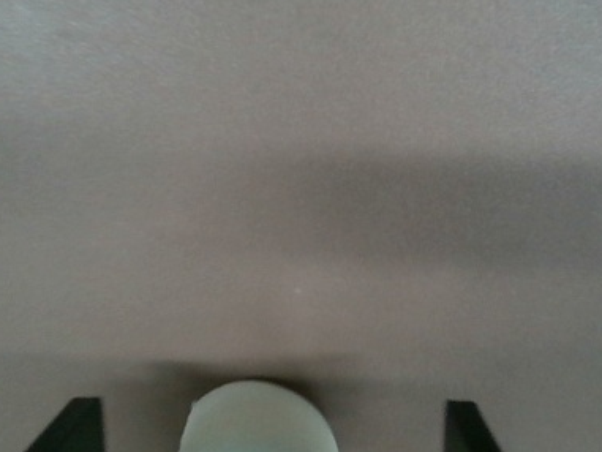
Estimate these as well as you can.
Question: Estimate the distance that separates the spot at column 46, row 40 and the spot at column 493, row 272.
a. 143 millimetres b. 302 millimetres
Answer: a

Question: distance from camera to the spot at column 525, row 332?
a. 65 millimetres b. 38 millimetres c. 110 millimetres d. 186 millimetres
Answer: d

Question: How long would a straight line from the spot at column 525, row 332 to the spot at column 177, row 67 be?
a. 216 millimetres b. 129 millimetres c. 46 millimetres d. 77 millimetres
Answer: b

